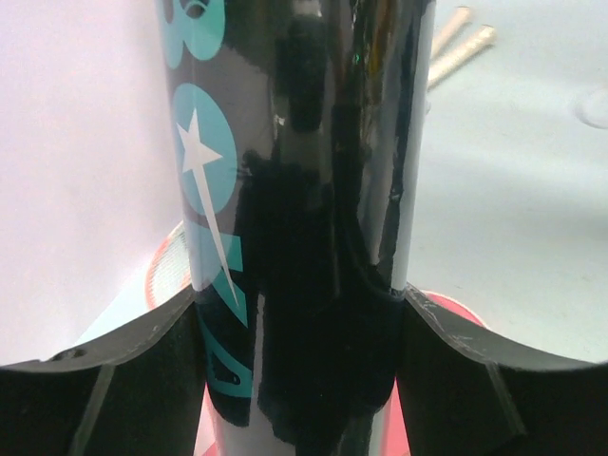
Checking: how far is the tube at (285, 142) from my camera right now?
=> ~8.2 centimeters.
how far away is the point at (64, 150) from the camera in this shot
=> ~53.3 centimeters.
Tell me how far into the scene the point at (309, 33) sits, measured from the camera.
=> ~7.5 centimeters.
